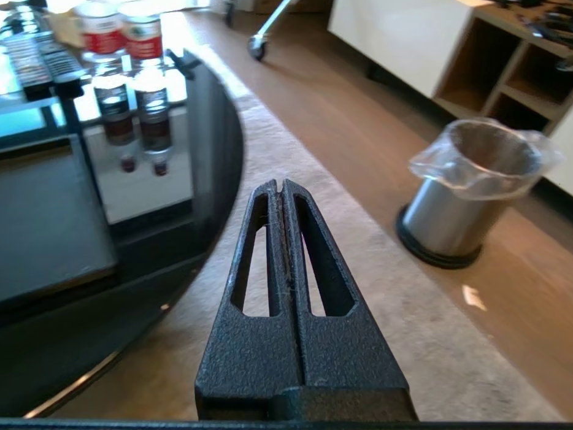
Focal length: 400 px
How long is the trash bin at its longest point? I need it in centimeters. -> approximately 35.5 cm
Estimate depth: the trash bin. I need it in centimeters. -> approximately 77.2 cm
